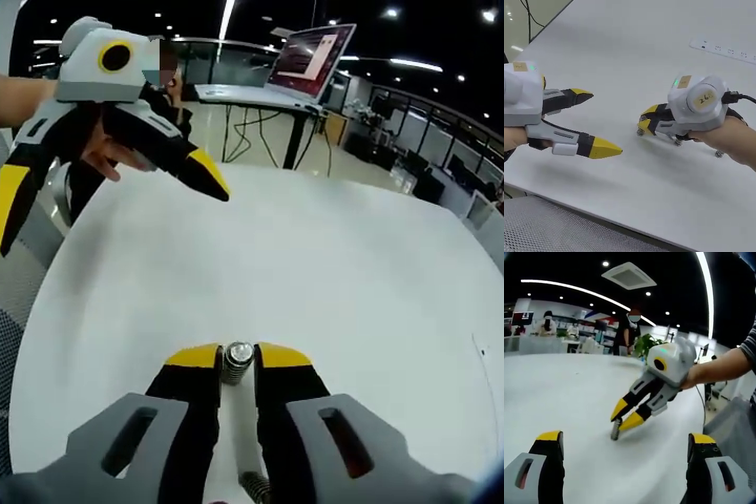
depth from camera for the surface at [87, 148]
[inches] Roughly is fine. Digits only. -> 6
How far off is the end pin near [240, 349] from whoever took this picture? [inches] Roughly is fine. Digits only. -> 5
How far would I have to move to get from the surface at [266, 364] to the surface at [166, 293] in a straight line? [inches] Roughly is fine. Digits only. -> 5
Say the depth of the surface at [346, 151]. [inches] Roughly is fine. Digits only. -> 159
